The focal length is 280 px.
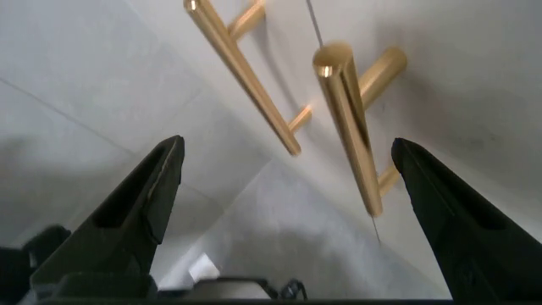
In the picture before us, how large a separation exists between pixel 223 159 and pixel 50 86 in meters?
0.392

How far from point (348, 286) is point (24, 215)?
2.359 ft

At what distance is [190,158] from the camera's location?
26.33 inches

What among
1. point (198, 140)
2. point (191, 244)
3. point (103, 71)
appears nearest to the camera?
point (103, 71)

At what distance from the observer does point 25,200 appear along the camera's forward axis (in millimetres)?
538

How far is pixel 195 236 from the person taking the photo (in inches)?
35.70

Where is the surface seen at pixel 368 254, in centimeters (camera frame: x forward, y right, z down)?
(68.4, 23.9, 25.1)

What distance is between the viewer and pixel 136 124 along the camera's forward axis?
0.545 metres

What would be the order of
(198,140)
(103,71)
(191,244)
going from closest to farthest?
(103,71) < (198,140) < (191,244)

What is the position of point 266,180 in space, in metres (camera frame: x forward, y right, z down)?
(0.902, -0.016, 0.092)

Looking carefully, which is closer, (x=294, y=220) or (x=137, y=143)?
(x=137, y=143)

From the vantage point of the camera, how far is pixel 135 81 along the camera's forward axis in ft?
1.614

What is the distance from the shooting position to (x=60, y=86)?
1.438ft

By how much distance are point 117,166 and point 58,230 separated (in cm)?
16.3

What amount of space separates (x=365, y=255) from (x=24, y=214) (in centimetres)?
74.7

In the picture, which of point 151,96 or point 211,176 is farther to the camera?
point 211,176

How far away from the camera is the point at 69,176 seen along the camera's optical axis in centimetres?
55.3

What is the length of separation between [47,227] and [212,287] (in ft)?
1.252

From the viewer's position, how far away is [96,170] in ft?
1.866

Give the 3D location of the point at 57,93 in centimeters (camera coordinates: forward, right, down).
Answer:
(44.1, -34.1, -9.3)

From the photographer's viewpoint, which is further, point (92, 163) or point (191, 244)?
point (191, 244)

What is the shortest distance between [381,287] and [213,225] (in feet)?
1.738

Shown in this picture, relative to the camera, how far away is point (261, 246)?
0.830 meters
